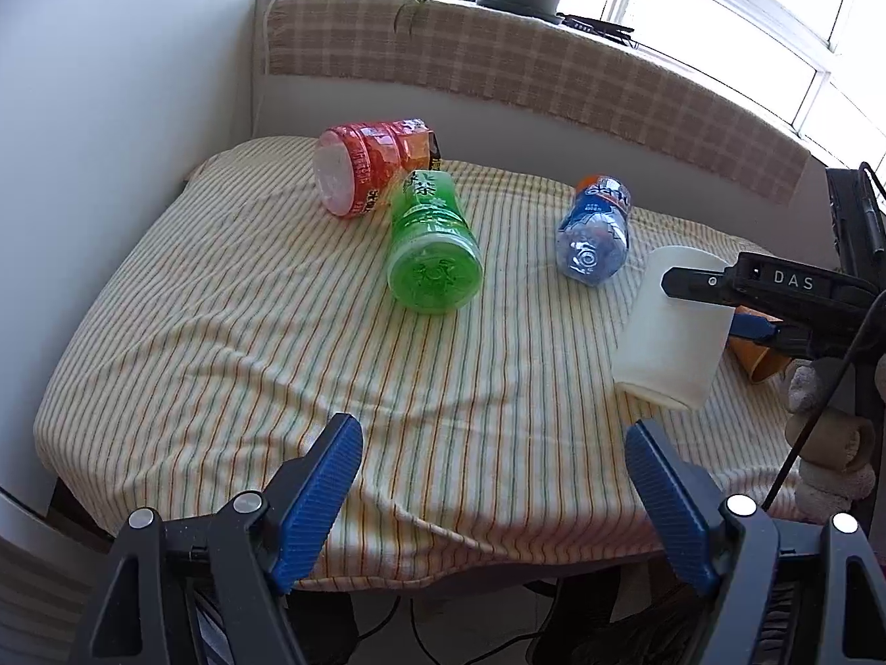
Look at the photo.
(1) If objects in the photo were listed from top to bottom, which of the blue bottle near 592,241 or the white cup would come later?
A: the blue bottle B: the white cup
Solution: B
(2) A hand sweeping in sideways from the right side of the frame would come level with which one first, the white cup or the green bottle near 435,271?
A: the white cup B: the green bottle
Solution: A
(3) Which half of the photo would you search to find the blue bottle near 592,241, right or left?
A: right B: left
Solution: A
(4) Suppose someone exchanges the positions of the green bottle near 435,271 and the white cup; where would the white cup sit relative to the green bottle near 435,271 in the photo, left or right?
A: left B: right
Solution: A
